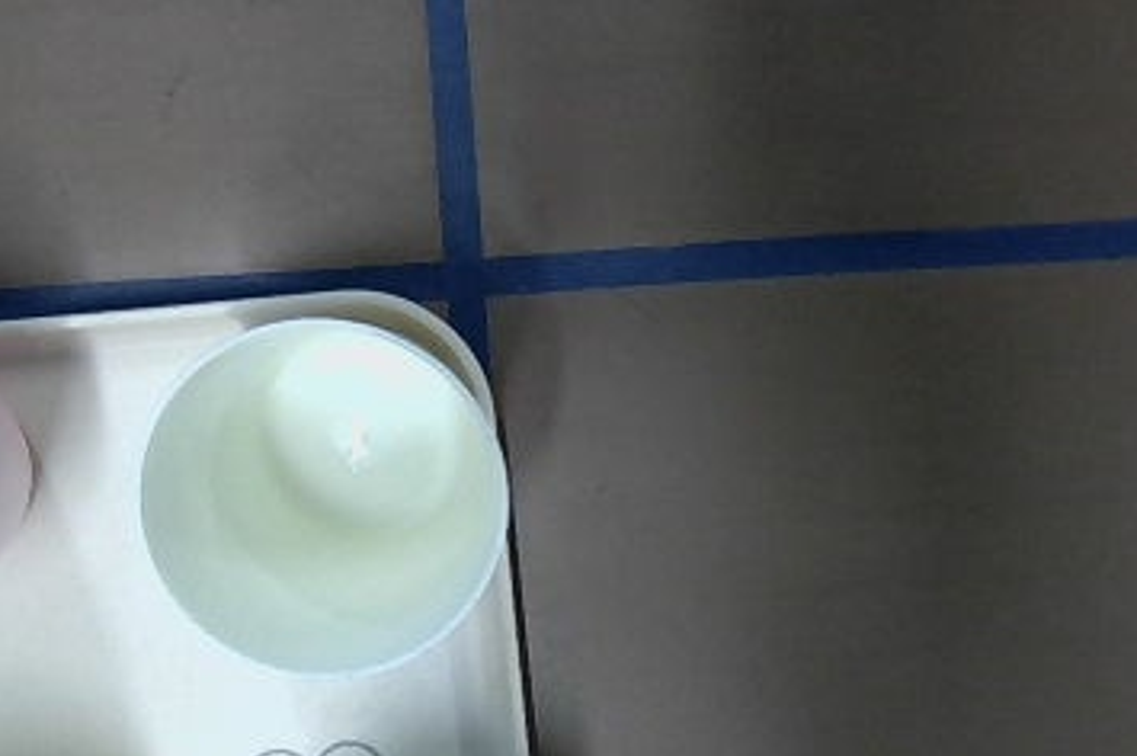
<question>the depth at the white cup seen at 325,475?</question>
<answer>Approx. 35.8 cm</answer>
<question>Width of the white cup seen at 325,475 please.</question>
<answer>Approx. 8.2 cm</answer>
